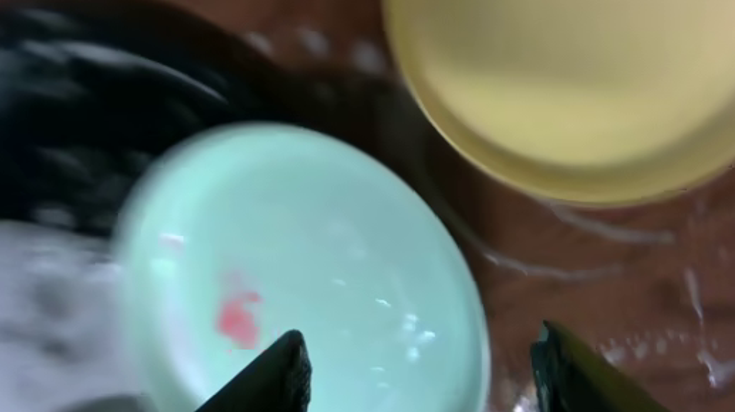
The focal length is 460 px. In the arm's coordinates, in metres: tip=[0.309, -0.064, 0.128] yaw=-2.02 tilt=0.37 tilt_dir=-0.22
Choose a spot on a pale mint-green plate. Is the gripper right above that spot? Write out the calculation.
Pale mint-green plate: at (269, 216)
Going straight down, the gripper lands at: (433, 250)
Error right in the image ≈ -0.078 m
Error up in the image ≈ 0.015 m
Image right, in the arm's axes = (cos(yaw), sin(yaw)) = (cos(-2.02), sin(-2.02)) = (-0.434, -0.901)
Image up, in the arm's axes = (-sin(yaw), cos(yaw)) = (0.901, -0.434)
Move = error right × image right + error up × image up = -0.078 × (-0.434, -0.901) + 0.015 × (0.901, -0.434) = (0.047, 0.064) m
New position = tip + move = (0.309, -0.064) + (0.047, 0.064) = (0.356, 0.000) m
Distance to move = √(0.047² + 0.064²) = 0.079 m
Lined up (within 0.02 m)? 0.079 ≥ 0.02, so no
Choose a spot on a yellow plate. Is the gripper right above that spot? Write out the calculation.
Yellow plate: at (607, 58)
Going straight down, the gripper lands at: (433, 250)
Error right in the image ≈ 0.079 m
Error up in the image ≈ 0.090 m
Image right, in the arm's axes = (cos(yaw), sin(yaw)) = (cos(-2.02), sin(-2.02)) = (-0.434, -0.901)
Image up, in the arm's axes = (-sin(yaw), cos(yaw)) = (0.901, -0.434)
Move = error right × image right + error up × image up = 0.079 × (-0.434, -0.901) + 0.090 × (0.901, -0.434) = (0.047, -0.110) m
New position = tip + move = (0.309, -0.064) + (0.047, -0.110) = (0.356, -0.174) m
Distance to move = √(0.047² + (-0.110)²) = 0.120 m
Lined up (within 0.02 m)? 0.120 ≥ 0.02, so no
